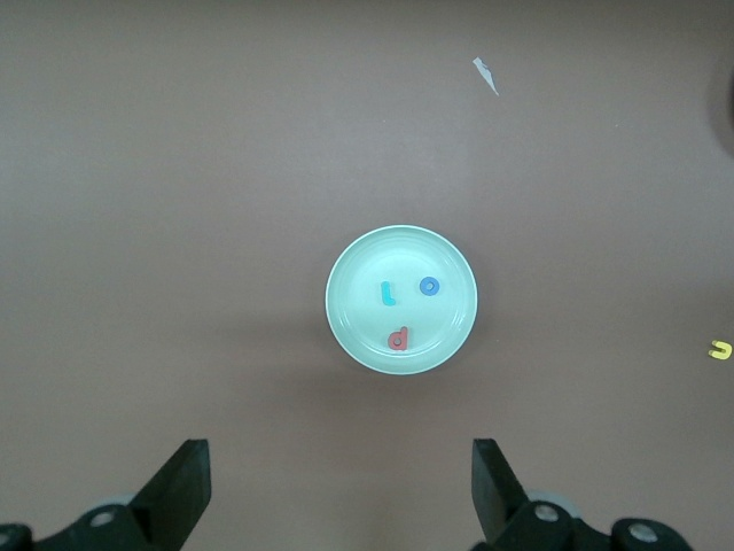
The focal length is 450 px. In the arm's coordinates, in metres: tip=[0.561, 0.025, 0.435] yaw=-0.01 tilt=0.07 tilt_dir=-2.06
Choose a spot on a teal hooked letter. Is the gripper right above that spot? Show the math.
Teal hooked letter: at (388, 301)
Spot straight below the gripper: (373, 279)
Error right in the image: about 0.019 m
Error up in the image: about -0.030 m
Image right, in the arm's axes = (cos(yaw), sin(yaw)) = (cos(-0.01), sin(-0.01)) = (1.000, -0.010)
Image up, in the arm's axes = (-sin(yaw), cos(yaw)) = (0.010, 1.000)
Move = error right * image right + error up * image up = 0.019 * (1.000, -0.010) + (-0.030) * (0.010, 1.000) = (0.019, -0.030) m
New position = tip + move = (0.561, 0.025) + (0.019, -0.030) = (0.580, -0.005) m
Length of the move = sqrt(0.019^2 + (-0.030)^2) = 0.036 m
Lined up (within 0.02 m)? 0.036 >= 0.02, so no
